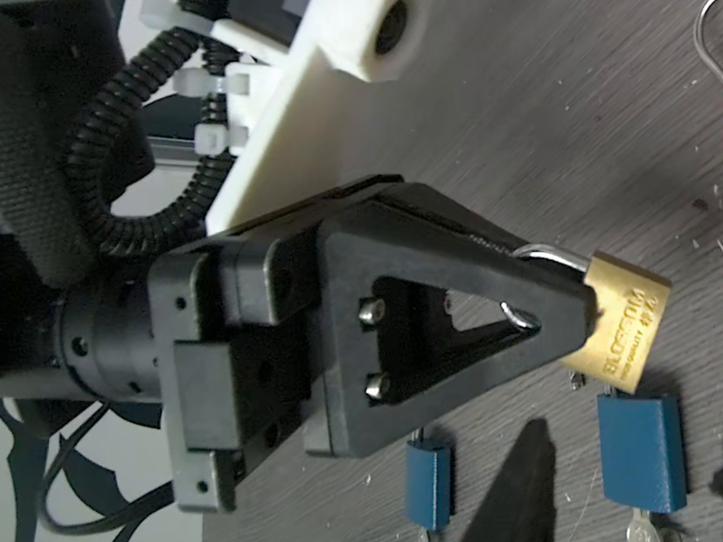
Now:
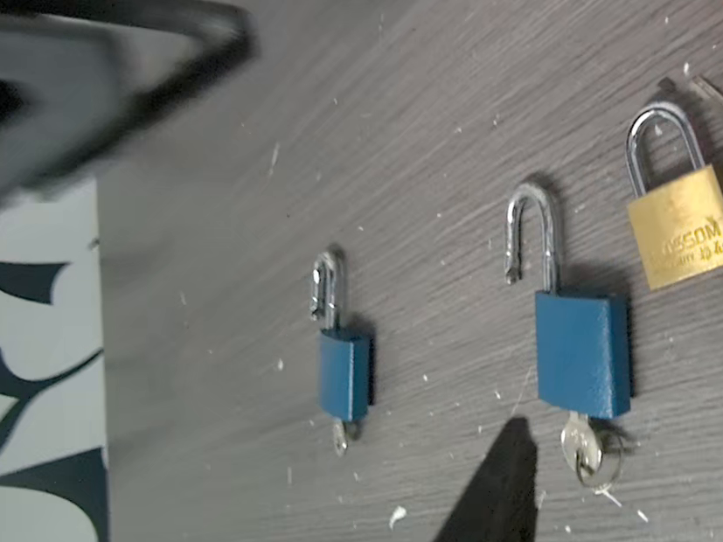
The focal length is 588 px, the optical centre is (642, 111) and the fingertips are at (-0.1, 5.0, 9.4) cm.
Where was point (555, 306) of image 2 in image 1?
[616, 408]
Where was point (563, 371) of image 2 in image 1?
[625, 469]
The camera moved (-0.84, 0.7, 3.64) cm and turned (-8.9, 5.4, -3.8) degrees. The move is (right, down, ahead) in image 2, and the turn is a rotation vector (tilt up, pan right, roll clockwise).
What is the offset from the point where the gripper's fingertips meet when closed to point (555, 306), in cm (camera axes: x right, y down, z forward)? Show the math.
In image 1: (616, 408)
Lens distortion: small
With the camera's turn undone = (616, 408) rotated by (8.9, -5.4, 3.8) degrees = (548, 299)
Disparity in x = 548 - 555 = -7 px, too small to triangulate
Depth ≈ 20.1 cm
Right of the camera ≈ -2.9 cm
Down from the camera ≈ 6.2 cm
From the fingertips = (right, down, depth) - fingertips = (-2.9, 6.2, 20.1) - (-0.1, 5.0, 9.4) = (-2.8, 1.2, 10.7) cm
Is that point where the fingertips would close? no
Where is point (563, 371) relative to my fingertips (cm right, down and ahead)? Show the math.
In image 1: (625, 469)
Lens distortion: small, but non-square pixels can throw off triangulation
Depth ≈ 19.7 cm
Right of the camera ≈ -2.6 cm
Down from the camera ≈ 8.1 cm
From the fingertips = (right, down, depth) - fingertips = (-2.6, 8.1, 19.7) - (-0.1, 5.0, 9.4) = (-2.5, 3.1, 10.3) cm
Is that point where the fingertips would close? no
